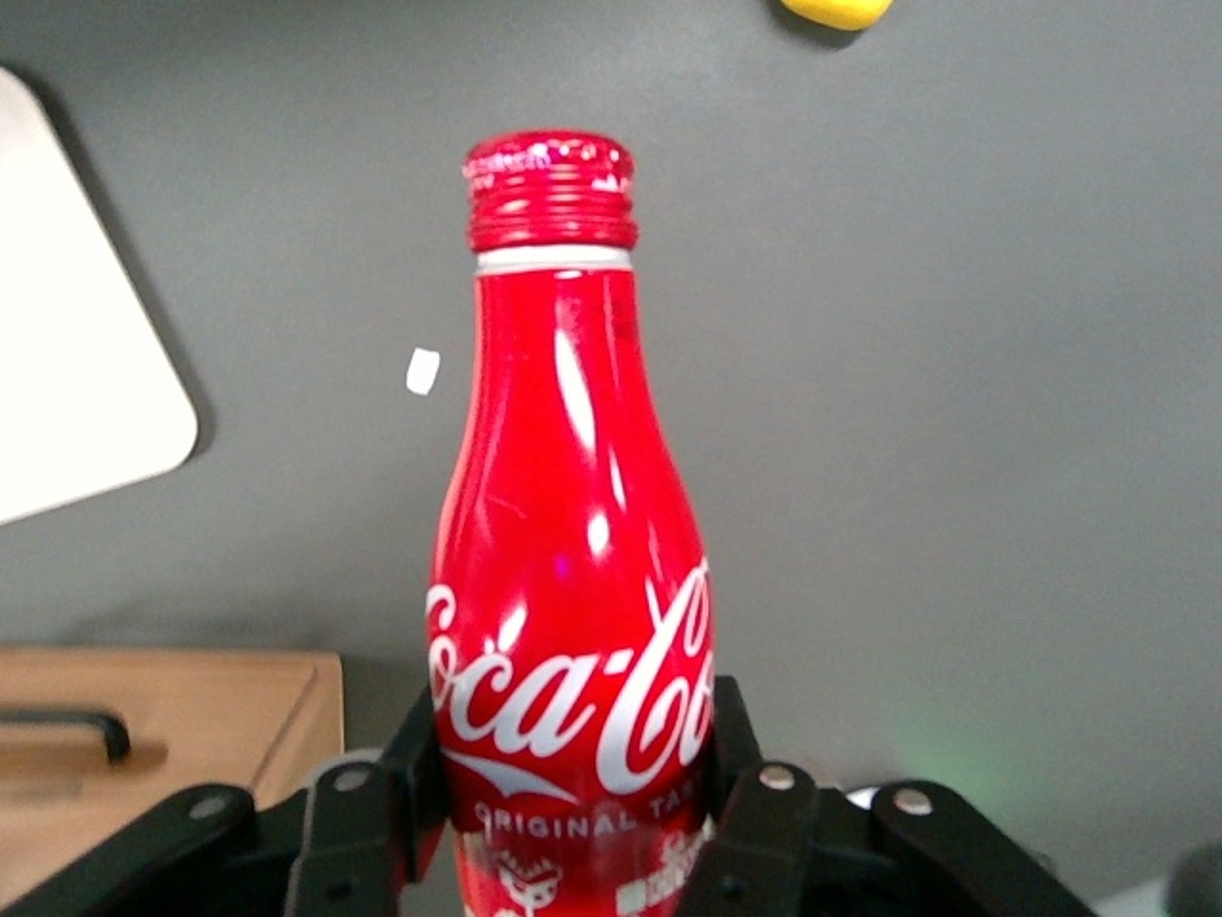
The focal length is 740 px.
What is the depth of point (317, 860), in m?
0.085
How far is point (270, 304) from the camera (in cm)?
49.6
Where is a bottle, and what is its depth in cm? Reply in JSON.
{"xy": [569, 612], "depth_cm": 11.2}
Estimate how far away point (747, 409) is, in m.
0.544
